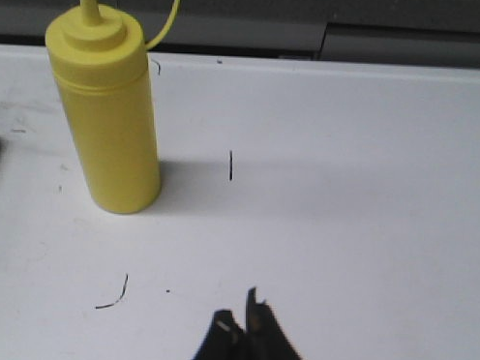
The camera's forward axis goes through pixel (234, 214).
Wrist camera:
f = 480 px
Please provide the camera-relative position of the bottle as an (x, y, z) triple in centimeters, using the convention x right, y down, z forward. -8.3, -10.2, 28.4
